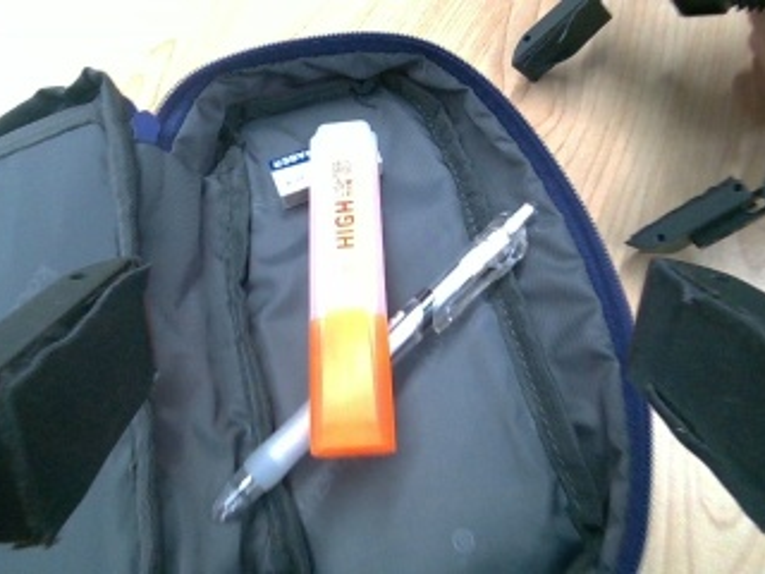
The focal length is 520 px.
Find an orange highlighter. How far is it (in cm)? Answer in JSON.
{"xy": [350, 343], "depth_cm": 15.3}
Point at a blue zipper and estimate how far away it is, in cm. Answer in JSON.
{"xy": [350, 41], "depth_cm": 19.7}
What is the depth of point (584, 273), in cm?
17.6
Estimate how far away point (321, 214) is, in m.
0.172
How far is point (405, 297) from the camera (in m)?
0.191
